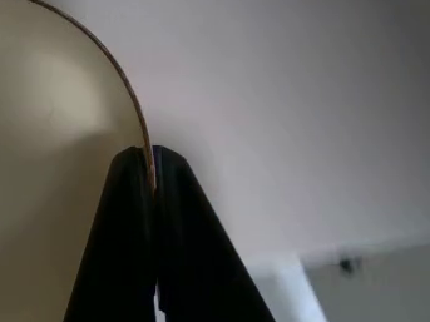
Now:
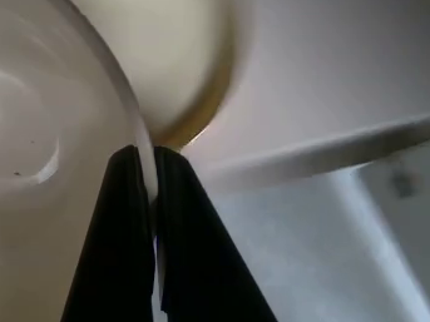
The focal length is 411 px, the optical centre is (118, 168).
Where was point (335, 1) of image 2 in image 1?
[301, 56]
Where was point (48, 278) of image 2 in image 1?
out of view
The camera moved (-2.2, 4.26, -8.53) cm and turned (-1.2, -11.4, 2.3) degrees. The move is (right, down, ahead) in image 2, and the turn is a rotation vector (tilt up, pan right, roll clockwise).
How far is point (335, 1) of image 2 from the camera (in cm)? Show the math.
Same point in image 1: (301, 56)
Lens distortion: small
Without the rotation = (301, 56) rotated by (1.2, 11.4, -2.3) degrees = (406, 23)
Disparity in x = 406 - 335 = 71 px
Pixels from centre = 406 - 118 = 288 px
Depth = (focal length * move right - pixels from centre * move ahead) / disparity = (411 * (-2.2) - 288 * (-8.53)) / 71 = (-904.2 - (-2456.64)) / 71 = 1552.44 / 71 = 21.9 cm
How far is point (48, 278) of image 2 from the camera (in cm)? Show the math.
Same point in image 1: out of view, so can't triangulate
Estimated depth: about 16.4 cm
